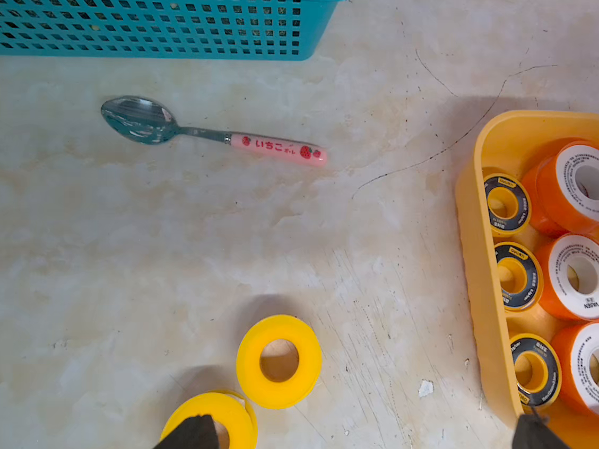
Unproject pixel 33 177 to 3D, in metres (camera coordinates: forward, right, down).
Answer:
(0.306, -0.196, -0.032)

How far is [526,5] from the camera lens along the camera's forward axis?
37.4 centimetres

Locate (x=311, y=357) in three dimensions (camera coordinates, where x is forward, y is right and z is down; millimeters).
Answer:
(243, 10, 86)

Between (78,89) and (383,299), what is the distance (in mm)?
297

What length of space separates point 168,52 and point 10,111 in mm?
128

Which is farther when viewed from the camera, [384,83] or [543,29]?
[543,29]

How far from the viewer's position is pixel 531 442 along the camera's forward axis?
0.249 feet

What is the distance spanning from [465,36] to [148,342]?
1.293ft

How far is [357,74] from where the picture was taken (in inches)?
13.39

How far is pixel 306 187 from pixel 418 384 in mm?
173

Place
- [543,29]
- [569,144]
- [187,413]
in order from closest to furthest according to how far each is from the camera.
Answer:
[187,413] → [569,144] → [543,29]

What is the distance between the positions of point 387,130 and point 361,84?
50mm

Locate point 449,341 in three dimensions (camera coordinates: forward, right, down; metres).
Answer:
(0.270, 0.122, 0.088)

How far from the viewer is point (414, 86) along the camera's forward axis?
0.338 meters

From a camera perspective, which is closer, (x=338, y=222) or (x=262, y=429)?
(x=262, y=429)

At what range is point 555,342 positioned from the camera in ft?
0.857

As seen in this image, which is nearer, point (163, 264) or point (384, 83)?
point (163, 264)

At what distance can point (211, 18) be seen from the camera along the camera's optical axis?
0.281m

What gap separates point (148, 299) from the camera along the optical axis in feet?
0.916

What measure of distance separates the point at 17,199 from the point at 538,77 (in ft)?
1.563

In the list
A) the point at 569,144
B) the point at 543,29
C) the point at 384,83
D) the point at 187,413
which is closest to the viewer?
the point at 187,413

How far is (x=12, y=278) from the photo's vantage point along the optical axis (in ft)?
0.931

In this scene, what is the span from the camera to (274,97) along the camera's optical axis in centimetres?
33.0
